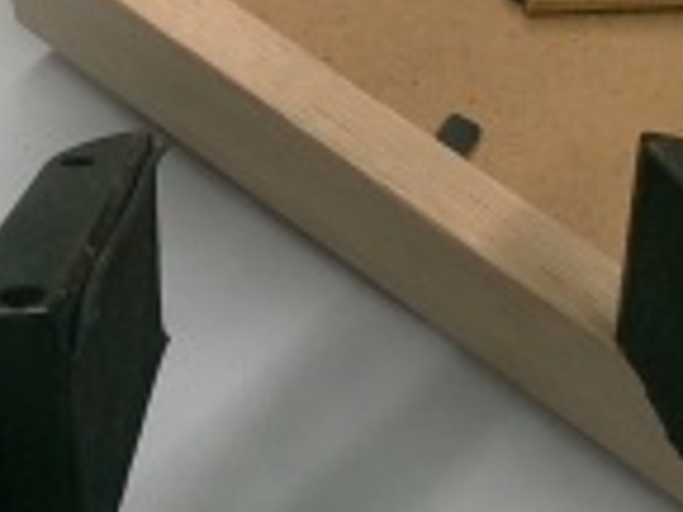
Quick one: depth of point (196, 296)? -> The z-distance from the camera to point (196, 296) is 0.14 m.
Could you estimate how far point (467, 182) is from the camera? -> Looking through the camera, point (467, 182) is about 0.12 m away.
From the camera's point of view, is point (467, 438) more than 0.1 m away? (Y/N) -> Y
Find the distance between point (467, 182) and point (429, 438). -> The distance of point (467, 182) from point (429, 438) is about 0.04 m.
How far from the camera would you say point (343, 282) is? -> Along the camera's viewing axis, point (343, 282) is 0.14 m out.
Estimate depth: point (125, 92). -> The distance from the camera to point (125, 92) is 0.14 m.
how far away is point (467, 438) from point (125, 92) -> As the crow flies, point (125, 92) to point (467, 438) is 0.06 m.
